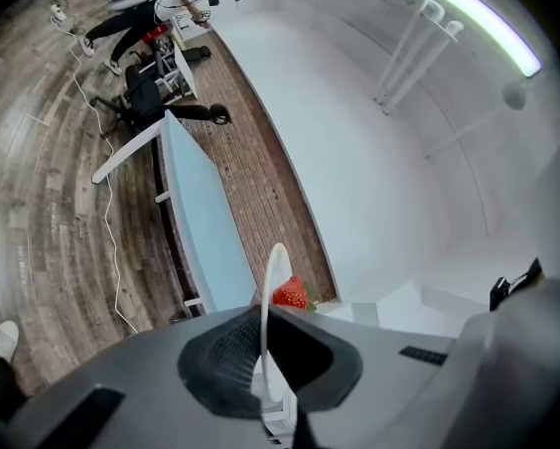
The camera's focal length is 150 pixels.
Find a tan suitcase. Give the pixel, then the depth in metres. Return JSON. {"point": null, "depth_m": null}
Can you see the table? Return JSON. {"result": true}
